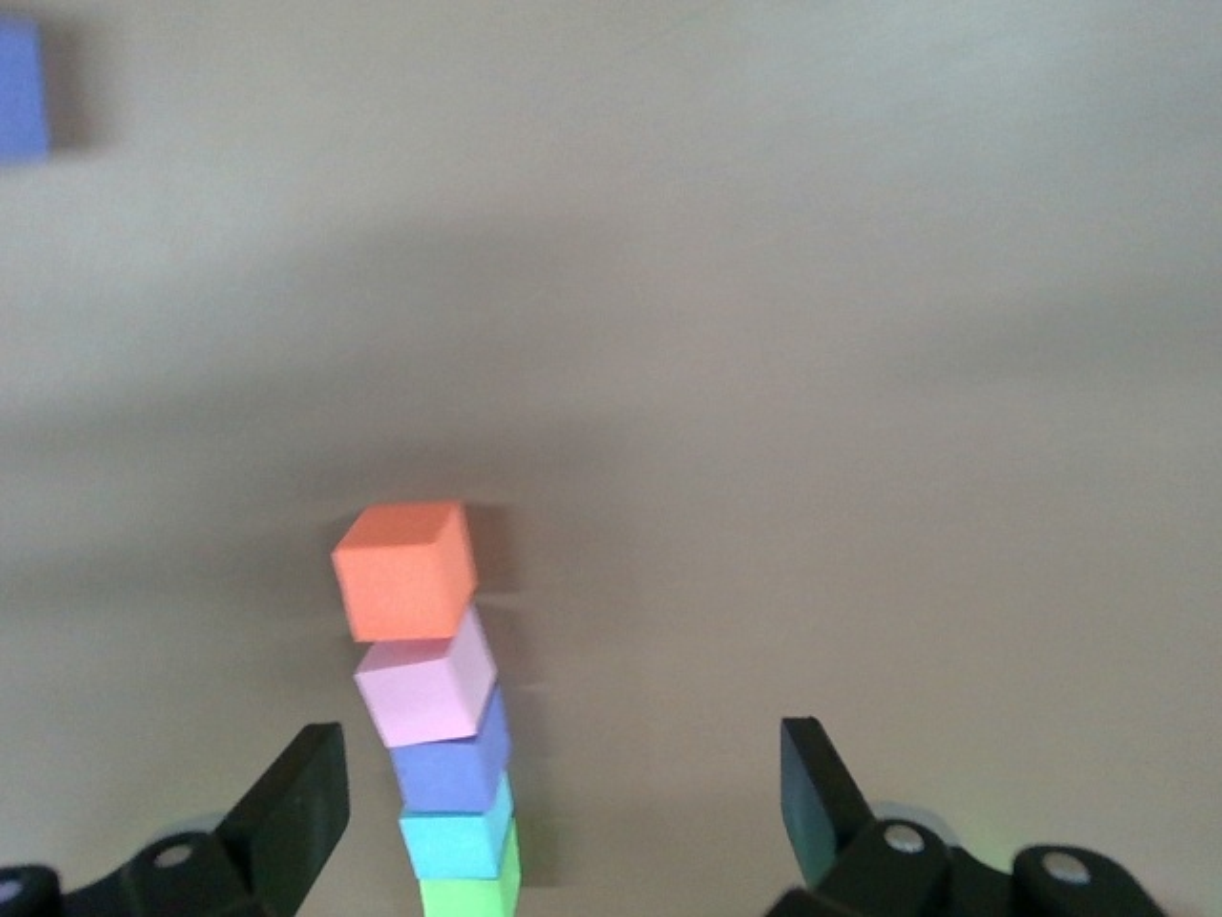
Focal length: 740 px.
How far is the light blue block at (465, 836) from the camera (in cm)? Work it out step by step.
True size ≈ 7.0 cm
Edge pixels: (411, 855), (509, 822)
Size in the image = √((509 - 411)² + (855 - 822)²) = 103 px
Depth = focal length · true size / size in the image = 740 · 7.0 / 103 = 50.3 cm
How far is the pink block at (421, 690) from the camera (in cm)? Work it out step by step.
True size ≈ 8.7 cm
Edge pixels: (369, 711), (494, 661)
Size in the image = √((494 - 369)² + (711 - 661)²) = 135 px
Depth = focal length · true size / size in the image = 740 · 8.7 / 135 = 47.7 cm
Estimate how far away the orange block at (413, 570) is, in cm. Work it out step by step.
True size ≈ 8.5 cm
Edge pixels: (337, 574), (474, 568)
Size in the image = √((474 - 337)² + (574 - 568)²) = 137 px
Depth = focal length · true size / size in the image = 740 · 8.5 / 137 = 45.9 cm
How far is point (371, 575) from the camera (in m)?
0.430
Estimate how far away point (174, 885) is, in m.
0.096
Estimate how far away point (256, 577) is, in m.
0.505
